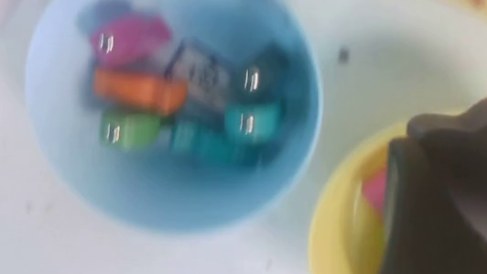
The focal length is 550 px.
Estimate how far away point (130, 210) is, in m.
0.229
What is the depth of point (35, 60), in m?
0.226
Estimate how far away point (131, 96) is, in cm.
23.8
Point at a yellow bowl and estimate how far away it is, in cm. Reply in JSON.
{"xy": [333, 233], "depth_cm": 24.1}
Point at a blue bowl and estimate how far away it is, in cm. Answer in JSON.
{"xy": [65, 151], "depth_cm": 23.2}
